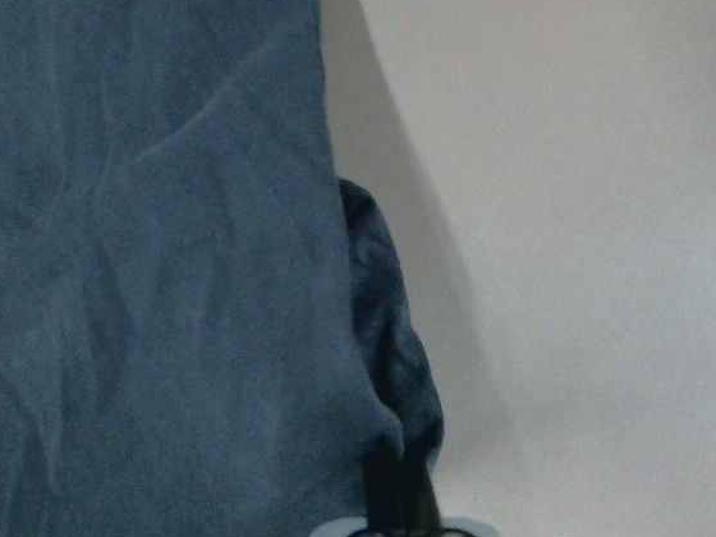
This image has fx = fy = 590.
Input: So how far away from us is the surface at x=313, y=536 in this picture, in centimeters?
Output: around 11.9 centimeters
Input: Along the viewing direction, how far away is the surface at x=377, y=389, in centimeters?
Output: around 15.8 centimeters
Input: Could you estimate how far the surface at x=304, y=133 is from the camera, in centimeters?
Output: around 17.9 centimeters
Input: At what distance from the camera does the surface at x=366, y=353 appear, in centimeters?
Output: around 16.2 centimeters
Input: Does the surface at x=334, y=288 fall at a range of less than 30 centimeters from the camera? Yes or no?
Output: yes
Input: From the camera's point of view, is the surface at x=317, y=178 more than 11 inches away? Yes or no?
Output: no
